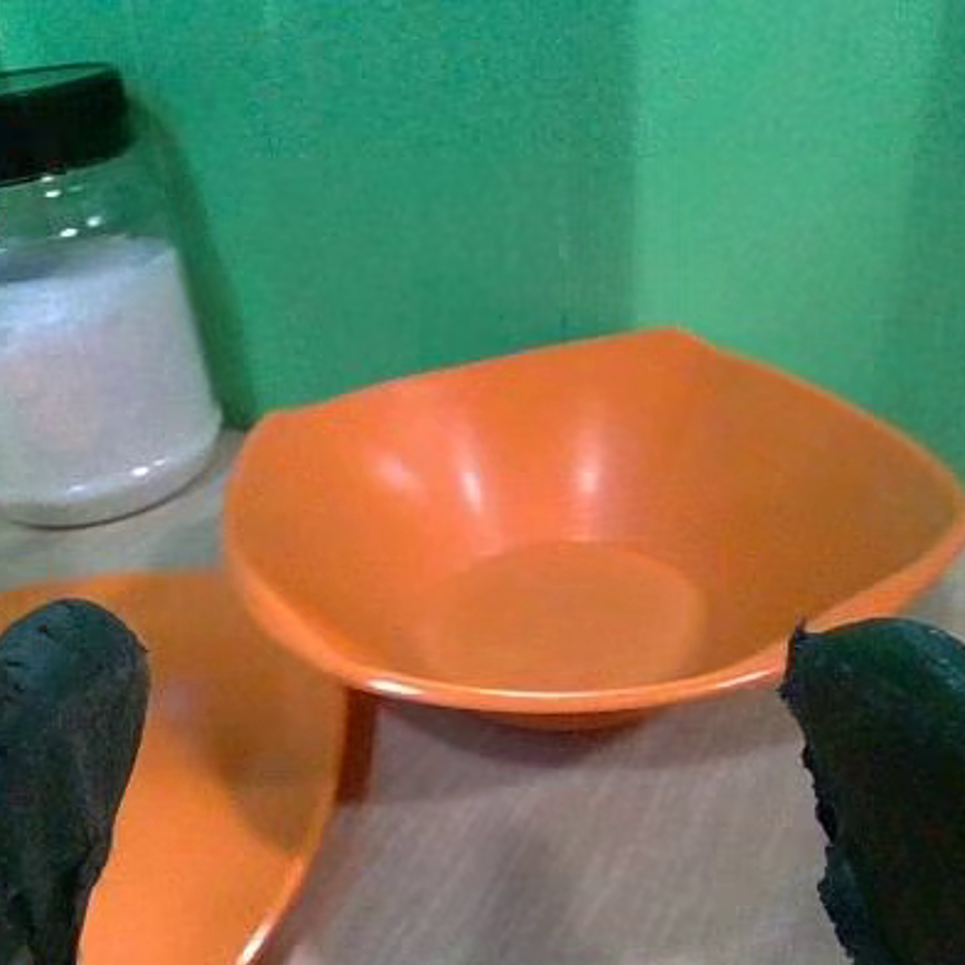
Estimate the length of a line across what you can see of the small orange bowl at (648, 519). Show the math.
True span ≈ 18.2 cm
Edge pixels: (246, 605), (933, 459)
Span in pixels = √((933 − 246)² + (605 − 459)²) = 702 px
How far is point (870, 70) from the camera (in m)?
0.277
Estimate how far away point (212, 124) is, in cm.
39.7
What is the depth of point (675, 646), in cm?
28.8
